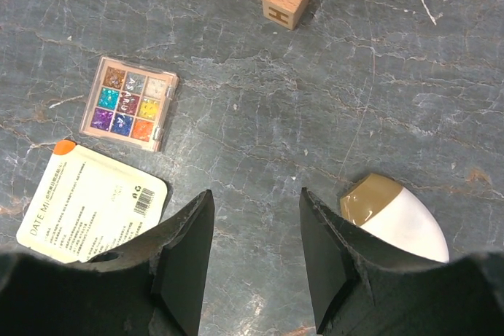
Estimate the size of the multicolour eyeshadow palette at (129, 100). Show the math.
Physical span: about 6.9 cm
Edges: (119, 141), (139, 66)
Span in pixels = sqrt((139 - 119)^2 + (141 - 66)^2) = 78 px
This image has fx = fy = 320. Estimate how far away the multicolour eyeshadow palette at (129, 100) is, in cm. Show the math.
Depth = focal length * physical span / span in pixels = 320 * 6.9 / 78 = 28.3 cm
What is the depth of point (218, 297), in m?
0.267
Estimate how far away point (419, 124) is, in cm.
26.5
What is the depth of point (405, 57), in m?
0.269
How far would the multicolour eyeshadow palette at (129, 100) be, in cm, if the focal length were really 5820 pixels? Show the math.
Depth = focal length * physical span / span in pixels = 5820 * 6.9 / 78 = 514.8 cm
